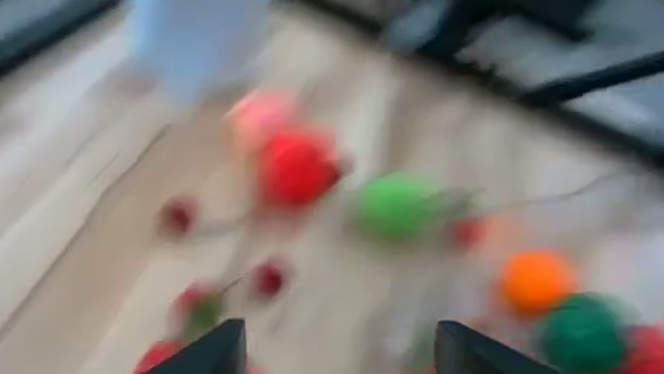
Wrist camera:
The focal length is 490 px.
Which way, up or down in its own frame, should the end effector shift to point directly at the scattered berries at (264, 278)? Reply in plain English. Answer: In gripper coordinates, the vertical direction toward the scattered berries at (264, 278) is down.
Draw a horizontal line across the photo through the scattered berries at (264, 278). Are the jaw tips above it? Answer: No.
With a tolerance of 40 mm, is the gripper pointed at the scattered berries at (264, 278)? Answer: No.
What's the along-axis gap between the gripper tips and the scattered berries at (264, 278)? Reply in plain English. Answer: The approach depth from the fingertips to the scattered berries at (264, 278) is about 204 mm.
